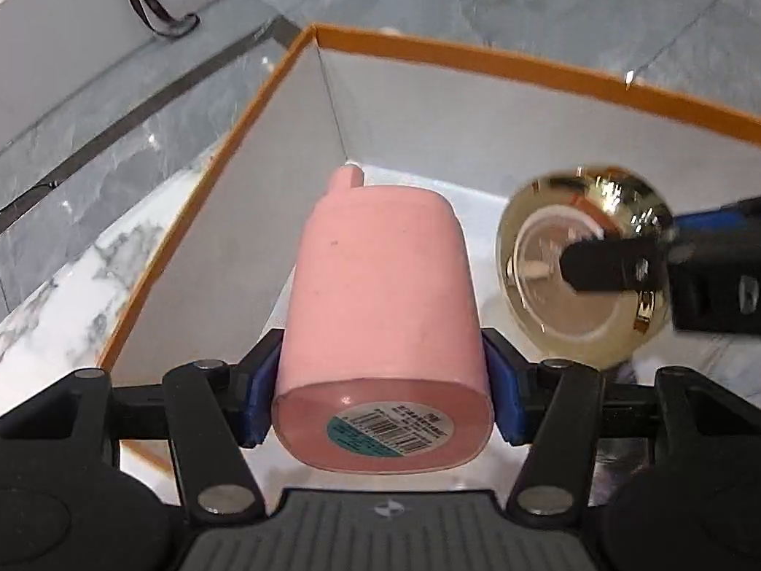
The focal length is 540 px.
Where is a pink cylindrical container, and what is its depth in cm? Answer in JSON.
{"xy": [383, 308], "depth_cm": 11.9}
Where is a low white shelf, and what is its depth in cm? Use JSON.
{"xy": [22, 17], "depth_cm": 88.3}
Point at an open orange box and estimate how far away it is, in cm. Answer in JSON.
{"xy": [605, 86], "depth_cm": 22.7}
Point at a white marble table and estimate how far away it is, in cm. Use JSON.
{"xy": [22, 330], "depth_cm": 30.9}
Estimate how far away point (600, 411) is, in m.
0.085
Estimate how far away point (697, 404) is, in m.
0.082
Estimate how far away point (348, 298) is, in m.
0.122
